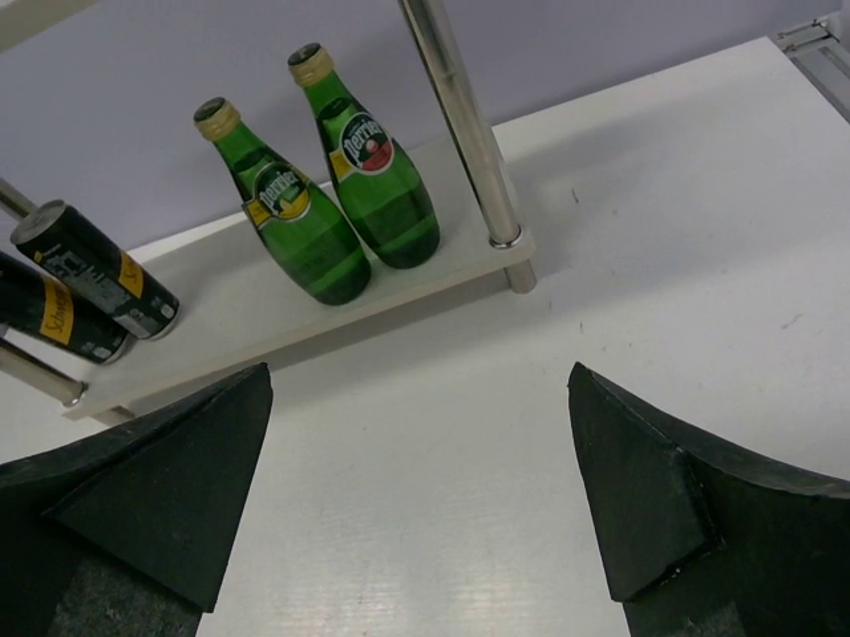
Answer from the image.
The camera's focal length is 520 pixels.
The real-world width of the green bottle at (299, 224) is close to 51 mm.
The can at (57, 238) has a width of 53 mm.
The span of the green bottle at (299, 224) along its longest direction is 185 mm.
